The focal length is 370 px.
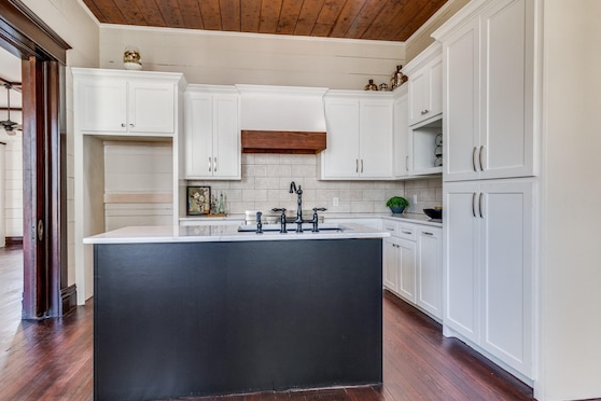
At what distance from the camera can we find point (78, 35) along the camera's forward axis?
3852 millimetres

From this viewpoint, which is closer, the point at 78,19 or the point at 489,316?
the point at 489,316

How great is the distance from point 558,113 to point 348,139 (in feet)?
8.69

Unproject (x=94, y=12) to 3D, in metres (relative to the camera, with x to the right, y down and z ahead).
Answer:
(-2.25, -2.05, 4.13)

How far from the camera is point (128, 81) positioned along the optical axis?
3.80 meters

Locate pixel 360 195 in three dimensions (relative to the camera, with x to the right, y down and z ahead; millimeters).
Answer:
(775, -61, 4853)

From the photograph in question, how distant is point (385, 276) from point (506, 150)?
2.41 m

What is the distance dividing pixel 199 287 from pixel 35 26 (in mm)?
2652

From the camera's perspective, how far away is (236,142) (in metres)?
4.30

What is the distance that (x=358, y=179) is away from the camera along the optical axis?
461 centimetres

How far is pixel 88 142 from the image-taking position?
393 centimetres

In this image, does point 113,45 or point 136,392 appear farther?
point 113,45

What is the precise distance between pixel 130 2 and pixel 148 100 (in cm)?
104

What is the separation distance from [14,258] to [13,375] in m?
5.39

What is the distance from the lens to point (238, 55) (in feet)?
15.3

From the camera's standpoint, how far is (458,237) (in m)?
2.77

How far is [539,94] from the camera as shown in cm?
204

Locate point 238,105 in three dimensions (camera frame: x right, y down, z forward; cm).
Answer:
(-71, -109, 430)

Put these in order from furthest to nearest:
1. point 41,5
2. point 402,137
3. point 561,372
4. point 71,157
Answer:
point 402,137, point 71,157, point 41,5, point 561,372

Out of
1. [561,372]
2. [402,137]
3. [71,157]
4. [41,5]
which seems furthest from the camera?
[402,137]

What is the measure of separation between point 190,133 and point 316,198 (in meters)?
1.71

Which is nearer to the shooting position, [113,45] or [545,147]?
[545,147]

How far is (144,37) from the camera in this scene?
14.8 ft
